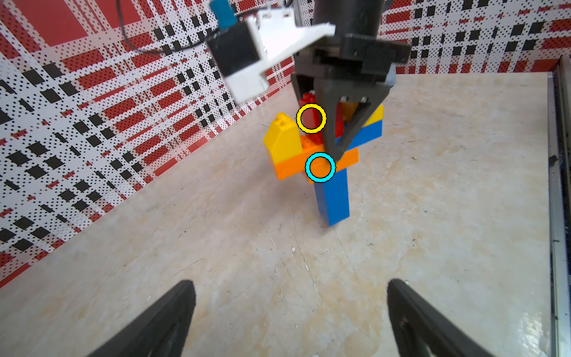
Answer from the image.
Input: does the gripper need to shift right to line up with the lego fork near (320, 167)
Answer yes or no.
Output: Yes.
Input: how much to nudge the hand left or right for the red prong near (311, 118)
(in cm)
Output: Right 2.3 cm.
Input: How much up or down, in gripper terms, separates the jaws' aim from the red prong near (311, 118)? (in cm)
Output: Up 4.5 cm.
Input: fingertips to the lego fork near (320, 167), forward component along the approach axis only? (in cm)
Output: 13.3 cm.
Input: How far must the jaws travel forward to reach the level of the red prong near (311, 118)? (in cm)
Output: 14.2 cm.
